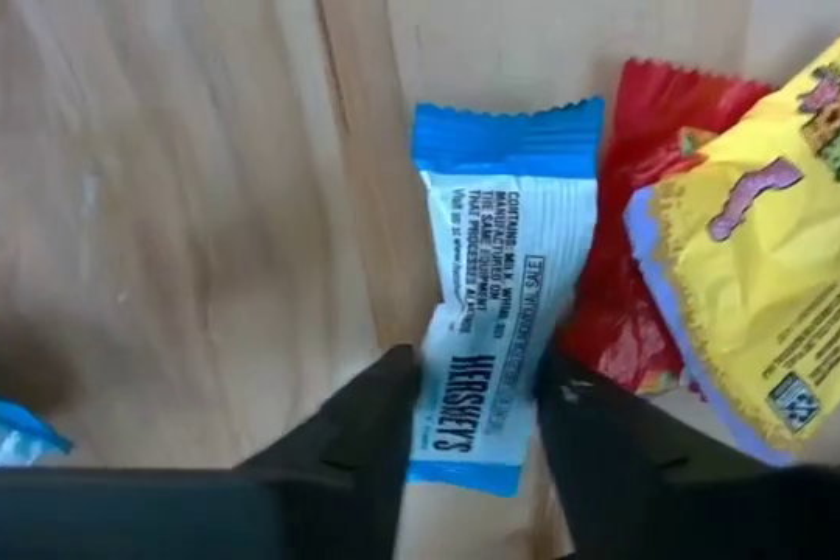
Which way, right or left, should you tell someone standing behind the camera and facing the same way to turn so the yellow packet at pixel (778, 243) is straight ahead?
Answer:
Right.
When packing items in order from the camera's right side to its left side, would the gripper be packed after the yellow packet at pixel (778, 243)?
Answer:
Yes.
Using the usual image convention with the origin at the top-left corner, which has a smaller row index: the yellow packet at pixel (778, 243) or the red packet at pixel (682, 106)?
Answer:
The red packet.
